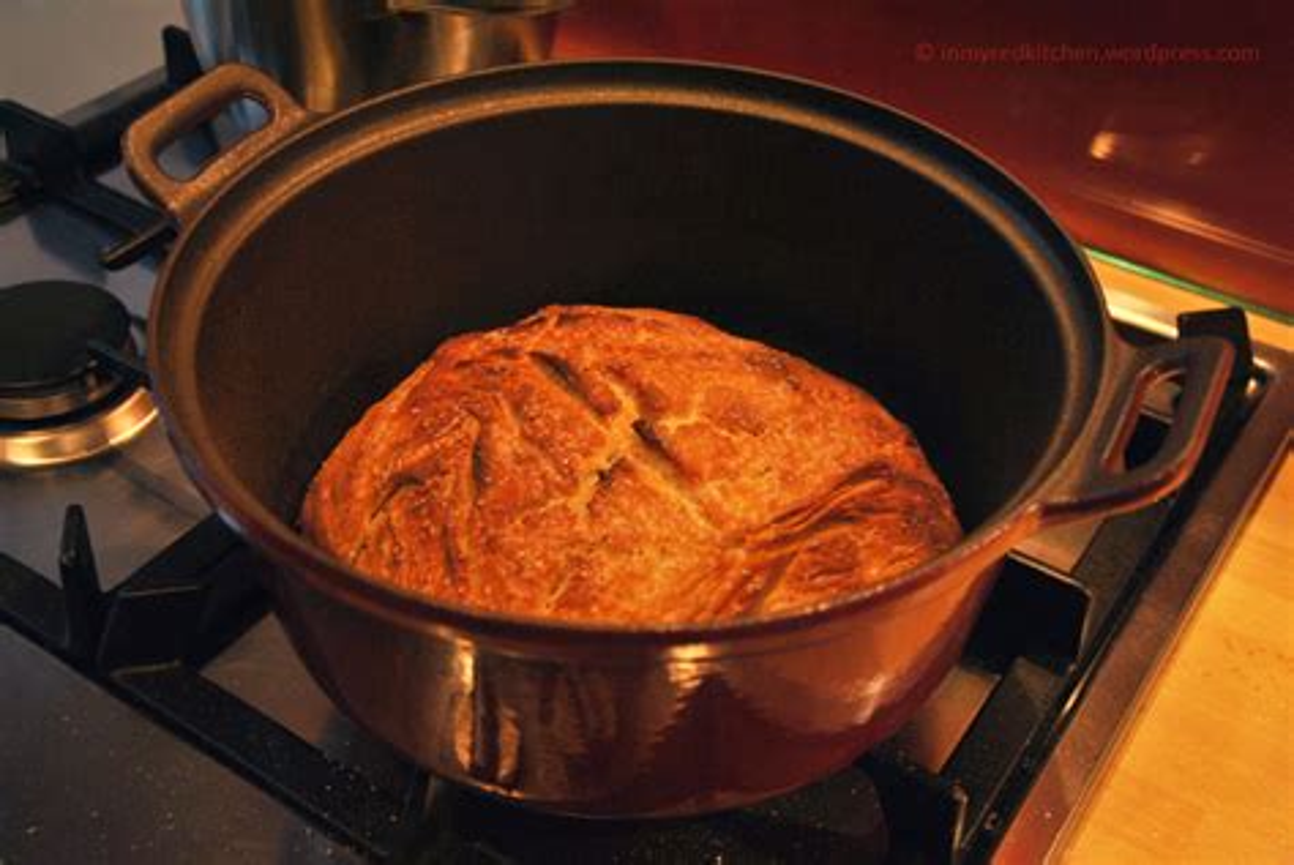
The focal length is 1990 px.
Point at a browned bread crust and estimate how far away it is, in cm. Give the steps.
Position in the image: (629, 476)
Opposite edges: (323, 470), (945, 492)
Size in pixels = sqrt((945 - 323)^2 + (492 - 470)^2) = 622 px
Real size: about 17.7 cm
Distance = focal length * real size / size in pixels = 1990 * 17.7 / 622 = 56.6 cm
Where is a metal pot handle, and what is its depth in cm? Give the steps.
Position in the image: (192, 118)
Opposite edges: (135, 181), (282, 88)
Size in pixels = sqrt((282 - 135)^2 + (181 - 88)^2) = 174 px
Real size: about 5.0 cm
Distance = focal length * real size / size in pixels = 1990 * 5.0 / 174 = 57.2 cm
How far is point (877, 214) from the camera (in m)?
0.600
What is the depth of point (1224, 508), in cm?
61.9
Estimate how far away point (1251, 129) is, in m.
0.700
